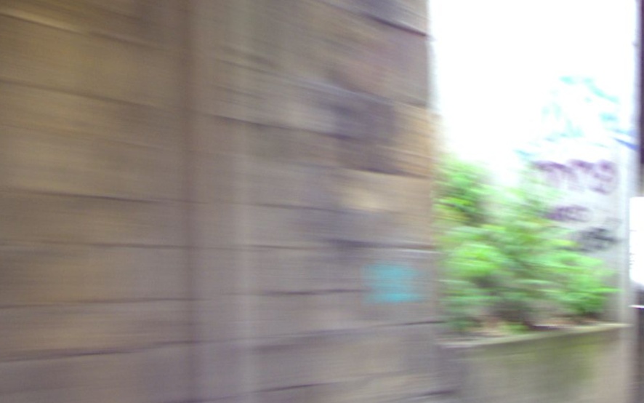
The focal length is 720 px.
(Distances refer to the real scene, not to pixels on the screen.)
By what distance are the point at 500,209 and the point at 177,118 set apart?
142 inches

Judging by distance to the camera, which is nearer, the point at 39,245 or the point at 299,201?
the point at 39,245

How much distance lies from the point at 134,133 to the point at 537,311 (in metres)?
3.83

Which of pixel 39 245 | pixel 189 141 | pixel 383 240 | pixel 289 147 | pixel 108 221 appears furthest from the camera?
pixel 383 240

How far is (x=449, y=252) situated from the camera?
5.49 m

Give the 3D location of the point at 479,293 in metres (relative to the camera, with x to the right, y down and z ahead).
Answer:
(1.11, 0.63, 5.16)

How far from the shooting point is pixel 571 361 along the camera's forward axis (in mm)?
5563

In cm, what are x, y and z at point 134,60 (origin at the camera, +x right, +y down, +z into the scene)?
(-83, -59, 319)

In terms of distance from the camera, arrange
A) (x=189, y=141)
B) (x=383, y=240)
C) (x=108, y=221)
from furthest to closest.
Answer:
1. (x=383, y=240)
2. (x=189, y=141)
3. (x=108, y=221)

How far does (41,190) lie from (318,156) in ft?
5.12

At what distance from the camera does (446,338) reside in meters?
4.50

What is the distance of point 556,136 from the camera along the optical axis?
7040mm

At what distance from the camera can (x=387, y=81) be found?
14.2 feet

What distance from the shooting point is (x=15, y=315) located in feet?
8.88

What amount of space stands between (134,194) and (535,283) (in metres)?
3.95

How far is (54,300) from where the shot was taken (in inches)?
111

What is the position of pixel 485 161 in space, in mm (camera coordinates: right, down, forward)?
(1677, -390, 7624)

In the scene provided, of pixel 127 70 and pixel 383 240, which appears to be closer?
pixel 127 70

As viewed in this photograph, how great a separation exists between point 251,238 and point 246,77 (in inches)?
30.4

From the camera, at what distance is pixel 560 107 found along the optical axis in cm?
702

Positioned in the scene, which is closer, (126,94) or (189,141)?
(126,94)

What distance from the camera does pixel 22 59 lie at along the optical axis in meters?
2.85

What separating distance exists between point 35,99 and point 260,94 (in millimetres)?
1163
